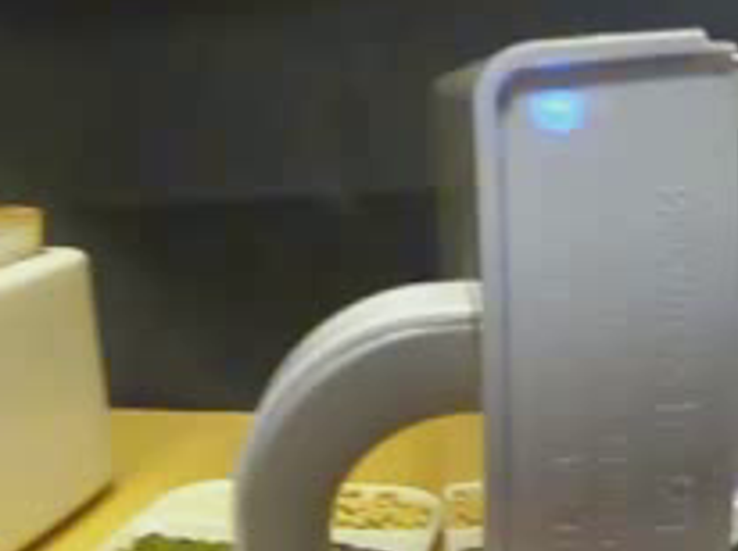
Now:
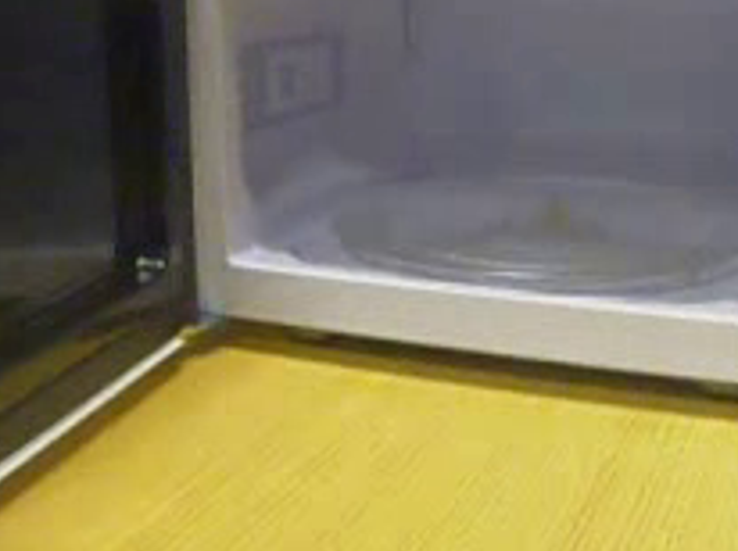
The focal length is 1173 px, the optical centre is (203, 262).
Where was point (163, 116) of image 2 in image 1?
hidden
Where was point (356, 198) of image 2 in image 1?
hidden
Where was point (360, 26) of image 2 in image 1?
hidden
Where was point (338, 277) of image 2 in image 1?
hidden
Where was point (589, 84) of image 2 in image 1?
out of view
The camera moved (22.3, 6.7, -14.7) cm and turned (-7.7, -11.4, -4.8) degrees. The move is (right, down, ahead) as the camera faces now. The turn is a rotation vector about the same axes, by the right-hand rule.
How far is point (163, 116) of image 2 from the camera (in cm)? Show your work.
Same point in image 1: hidden, so can't triangulate
Depth ~ 52.8 cm
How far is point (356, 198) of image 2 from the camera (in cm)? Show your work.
Same point in image 1: hidden, so can't triangulate
Depth ~ 64.4 cm
